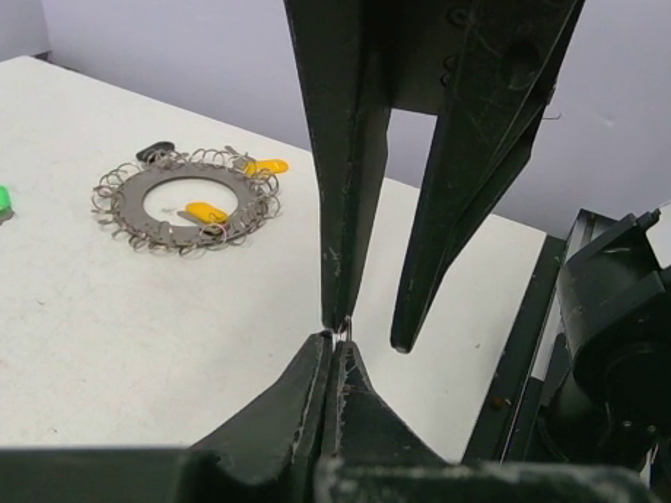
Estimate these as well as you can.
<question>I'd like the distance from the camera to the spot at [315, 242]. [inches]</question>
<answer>20.1 in or so.</answer>
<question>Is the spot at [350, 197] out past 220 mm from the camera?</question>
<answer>no</answer>
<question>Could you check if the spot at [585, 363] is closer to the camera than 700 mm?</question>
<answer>yes</answer>
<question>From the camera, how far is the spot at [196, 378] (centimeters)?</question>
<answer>Depth: 37.6 cm.</answer>
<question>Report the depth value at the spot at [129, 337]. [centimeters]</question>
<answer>That's 39.9 cm.</answer>
